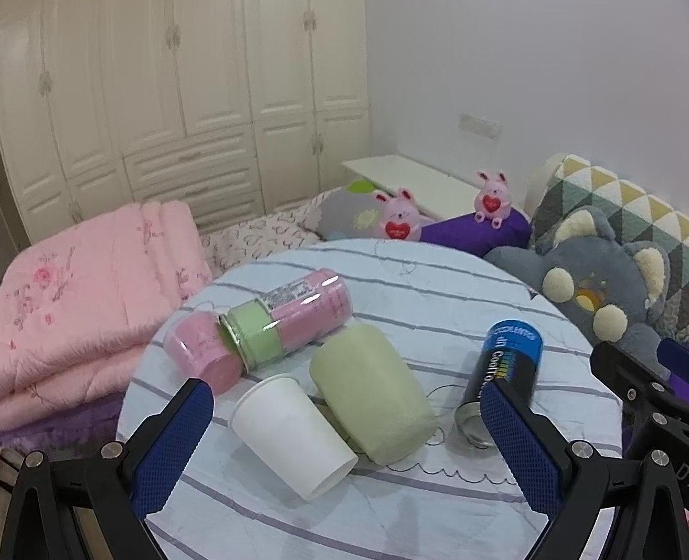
(1) Which object has the greater depth, the pale green cup seen at (x=370, y=393) or the folded pink quilt seen at (x=74, y=309)?
Solution: The folded pink quilt.
(2) What's the distance to the white paper cup seen at (x=294, y=438) from the camera position?
Solution: 20.7 centimetres.
(3) Looking at this photo, what's the depth of the round table seen at (x=404, y=536)?
Solution: 18.4 centimetres.
(4) Measure the straight-line distance from the round table seen at (x=404, y=536) to the pale green cup seen at (x=370, y=393).
Solution: 12.0 centimetres.
(5) Estimate the depth separation of pixel (x=357, y=123) relative to pixel (x=480, y=382).
Solution: 176.3 centimetres.
(6) How much larger is the depth of pixel (x=484, y=298) than that of pixel (x=498, y=439)?
Solution: 31.4 centimetres.
